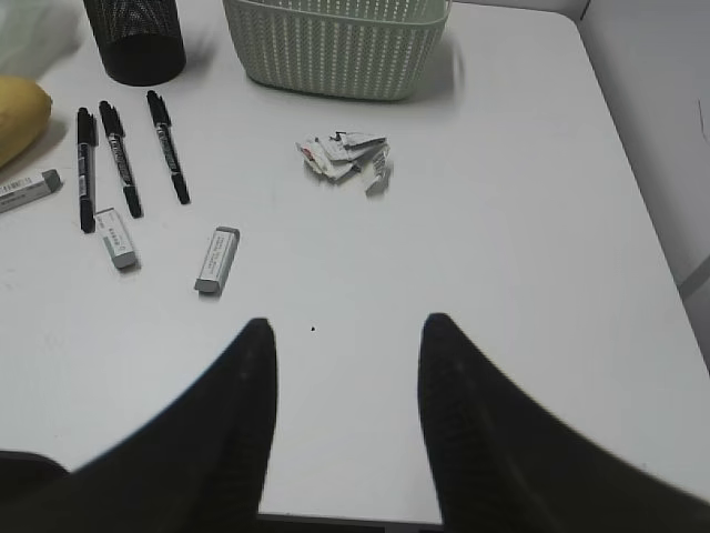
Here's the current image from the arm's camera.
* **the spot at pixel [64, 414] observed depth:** 31.8 centimetres
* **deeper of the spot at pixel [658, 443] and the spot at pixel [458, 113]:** The spot at pixel [458, 113]
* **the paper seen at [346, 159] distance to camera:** 45.2 centimetres
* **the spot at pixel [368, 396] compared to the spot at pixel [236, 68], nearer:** The spot at pixel [368, 396]
